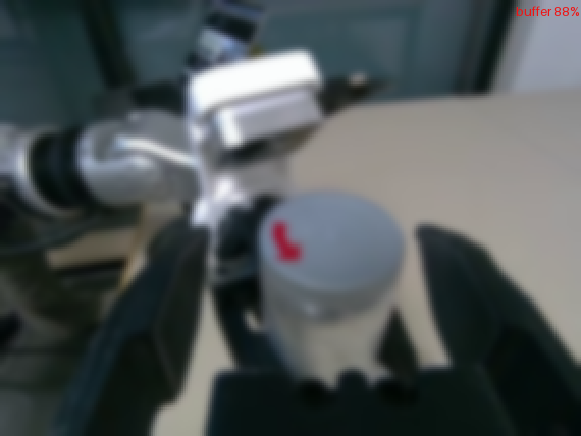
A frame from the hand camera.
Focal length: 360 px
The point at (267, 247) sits 12.2 cm from the camera.
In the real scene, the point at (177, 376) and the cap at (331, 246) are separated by 6.1 cm, point to point.
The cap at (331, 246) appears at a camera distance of 12.0 cm.
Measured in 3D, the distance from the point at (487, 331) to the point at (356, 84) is 13.0 cm.
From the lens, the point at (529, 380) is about 7.1 cm away.
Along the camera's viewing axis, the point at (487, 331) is 7.9 cm out.
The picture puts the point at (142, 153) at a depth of 22.8 cm.
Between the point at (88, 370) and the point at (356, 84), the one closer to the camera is the point at (88, 370).
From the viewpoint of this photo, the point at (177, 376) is 8.7 cm away.
